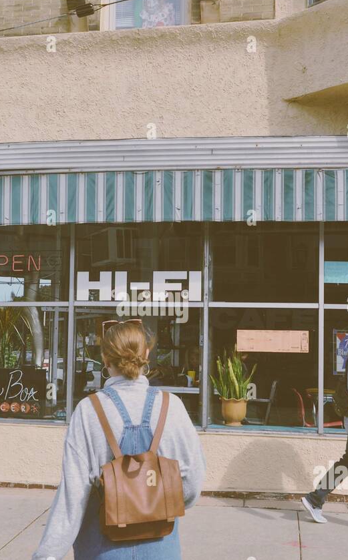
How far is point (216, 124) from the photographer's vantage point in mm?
8051

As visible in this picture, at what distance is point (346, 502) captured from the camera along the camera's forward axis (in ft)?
24.4

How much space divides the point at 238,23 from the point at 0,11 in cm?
301

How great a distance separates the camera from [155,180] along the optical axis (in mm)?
7483

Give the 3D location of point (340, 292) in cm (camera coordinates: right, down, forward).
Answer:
(192, 15, 794)

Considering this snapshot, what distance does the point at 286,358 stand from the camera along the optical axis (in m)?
7.97

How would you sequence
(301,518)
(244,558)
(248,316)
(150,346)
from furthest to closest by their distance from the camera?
1. (248,316)
2. (301,518)
3. (244,558)
4. (150,346)

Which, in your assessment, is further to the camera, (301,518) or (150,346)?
(301,518)

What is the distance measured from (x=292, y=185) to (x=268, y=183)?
251 millimetres

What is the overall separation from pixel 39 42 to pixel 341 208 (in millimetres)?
4188

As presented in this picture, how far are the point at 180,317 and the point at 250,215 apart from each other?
1.54 metres

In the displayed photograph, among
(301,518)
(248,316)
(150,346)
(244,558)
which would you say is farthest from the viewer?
(248,316)

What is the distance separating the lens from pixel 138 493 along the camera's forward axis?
2.52 m

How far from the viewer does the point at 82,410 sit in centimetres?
273

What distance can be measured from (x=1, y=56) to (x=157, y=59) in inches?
77.4

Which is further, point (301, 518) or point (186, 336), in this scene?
point (186, 336)

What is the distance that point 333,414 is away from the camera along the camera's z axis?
7.85 metres

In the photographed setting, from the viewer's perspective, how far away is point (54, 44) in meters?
8.44

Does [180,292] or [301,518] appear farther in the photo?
[180,292]

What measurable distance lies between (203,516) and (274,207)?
3305 mm

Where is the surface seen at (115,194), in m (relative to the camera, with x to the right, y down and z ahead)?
(-0.65, -0.93, 7.54)

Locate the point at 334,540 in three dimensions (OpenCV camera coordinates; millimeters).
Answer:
(1441, 2332, 5961)

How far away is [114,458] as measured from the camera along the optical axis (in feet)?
8.58
